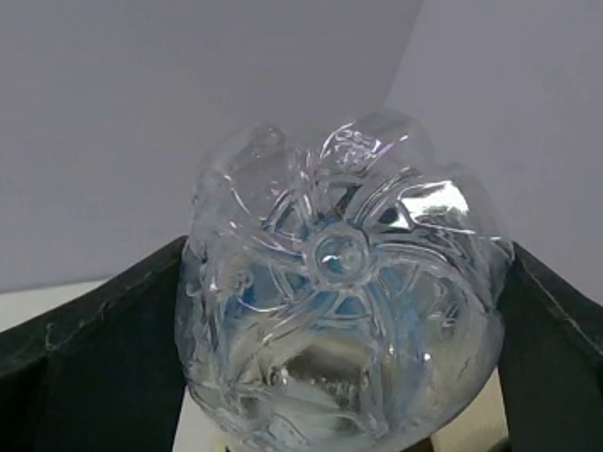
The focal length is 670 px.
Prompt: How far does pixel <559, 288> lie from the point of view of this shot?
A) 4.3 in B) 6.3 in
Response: A

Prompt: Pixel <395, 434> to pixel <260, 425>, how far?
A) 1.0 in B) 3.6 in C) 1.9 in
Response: A

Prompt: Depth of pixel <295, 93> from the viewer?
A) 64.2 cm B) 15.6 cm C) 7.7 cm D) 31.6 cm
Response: A

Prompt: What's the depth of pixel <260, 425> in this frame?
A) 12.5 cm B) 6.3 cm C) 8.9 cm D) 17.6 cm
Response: A

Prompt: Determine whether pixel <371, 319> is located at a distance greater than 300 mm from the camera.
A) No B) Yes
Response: A

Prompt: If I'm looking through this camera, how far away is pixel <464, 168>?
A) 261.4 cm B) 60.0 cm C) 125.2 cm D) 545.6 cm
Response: B

